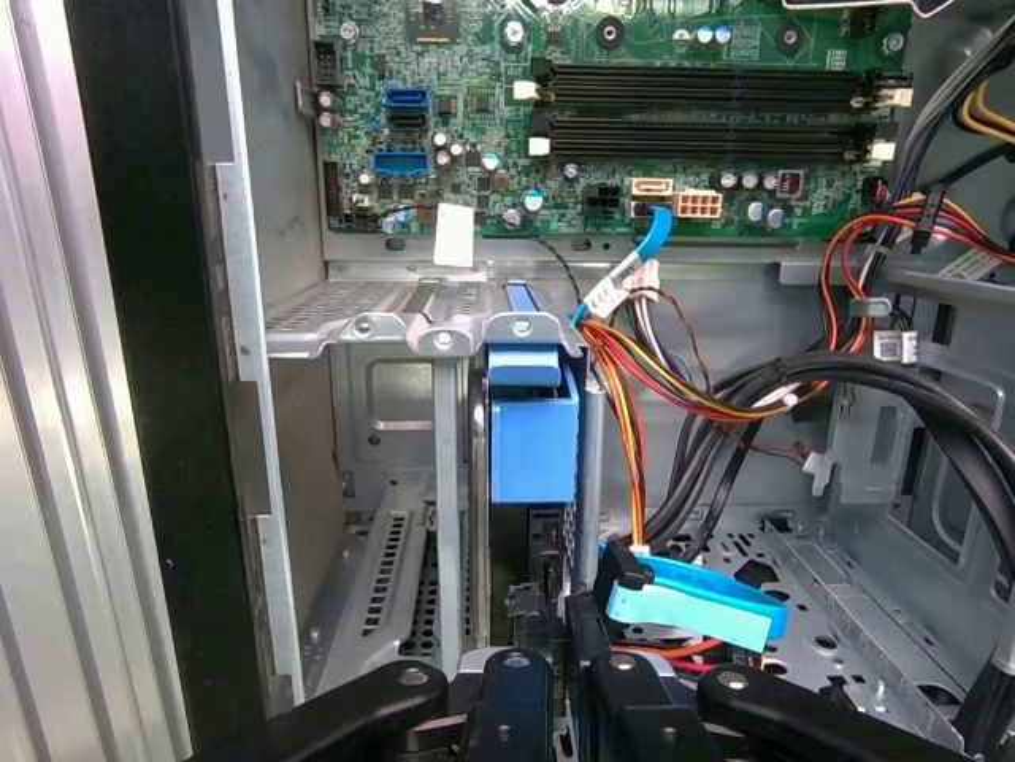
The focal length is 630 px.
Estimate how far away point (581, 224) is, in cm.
27.8
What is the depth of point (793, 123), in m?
0.266
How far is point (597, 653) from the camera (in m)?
0.121
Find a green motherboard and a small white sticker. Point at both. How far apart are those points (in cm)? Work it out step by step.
Green motherboard: pixel (530, 111), depth ≈ 26.2 cm
Small white sticker: pixel (455, 221), depth ≈ 22.8 cm
Gap across the image ≈ 6.2 cm
Depth gap = 26.2 − 22.8 = 3.4 cm
Total distance = √(gap across the image² + depth gap²) = √(6.2² + 3.4²) = 7.1 cm
